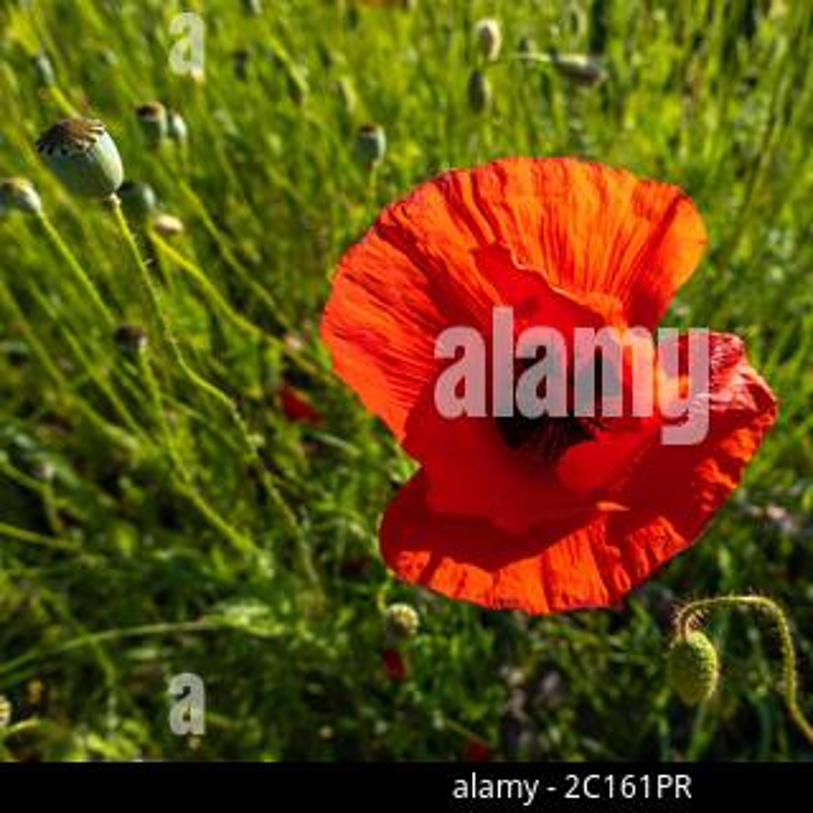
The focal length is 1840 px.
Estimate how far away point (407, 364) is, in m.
0.318
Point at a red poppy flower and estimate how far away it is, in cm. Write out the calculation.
Pixel: (547, 463)
Opposite edges: (491, 163), (588, 605)
Size in the image = √((588 - 491)² + (605 - 163)²) = 453 px
Physical size ≈ 7.7 cm
Distance = focal length · physical size / size in the image = 1840 · 7.7 / 453 = 31.3 cm
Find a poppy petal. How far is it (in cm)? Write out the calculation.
Pixel: (598, 532)
Opposite edges: (415, 583), (776, 415)
Size in the image = √((776 - 415)² + (583 - 415)²) = 398 px
Physical size ≈ 6.5 cm
Distance = focal length · physical size / size in the image = 1840 · 6.5 / 398 = 30.1 cm
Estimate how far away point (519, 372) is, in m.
0.330
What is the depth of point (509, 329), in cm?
31.9
